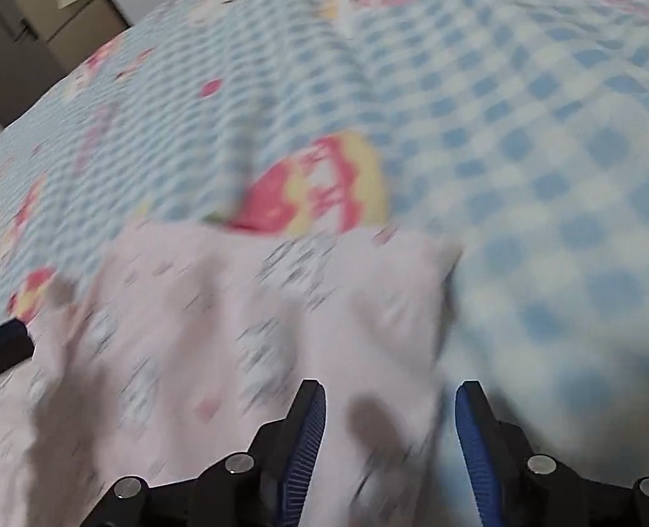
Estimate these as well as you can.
farther from viewpoint pixel <527, 371> vs pixel <245, 5>	Pixel <245, 5>
pixel <529, 324> depth estimate	12 centimetres
farther object (pixel <121, 49> | pixel <267, 283>)	Pixel <121, 49>
camera range to pixel <110, 455>	18 centimetres
lens-to-pixel <410, 464> distance	12 centimetres
distance from pixel <527, 371> to pixel <110, 455>	23 centimetres
pixel <245, 5> → pixel <121, 49> length	56 centimetres
